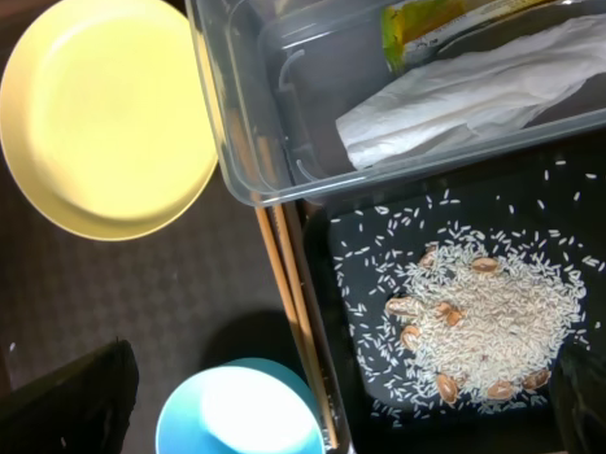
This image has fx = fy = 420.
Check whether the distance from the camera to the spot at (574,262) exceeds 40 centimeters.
No.
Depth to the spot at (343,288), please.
Approx. 31.3 centimeters.
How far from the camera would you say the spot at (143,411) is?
Approx. 35.7 centimeters.
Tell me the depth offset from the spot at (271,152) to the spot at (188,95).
Approx. 5.1 centimeters.
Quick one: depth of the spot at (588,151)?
Approx. 26.8 centimeters.
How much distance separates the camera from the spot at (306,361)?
Approx. 31.8 centimeters.
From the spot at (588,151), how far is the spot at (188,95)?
Approx. 29.1 centimeters.
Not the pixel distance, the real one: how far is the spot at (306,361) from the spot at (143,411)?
Approx. 14.9 centimeters.
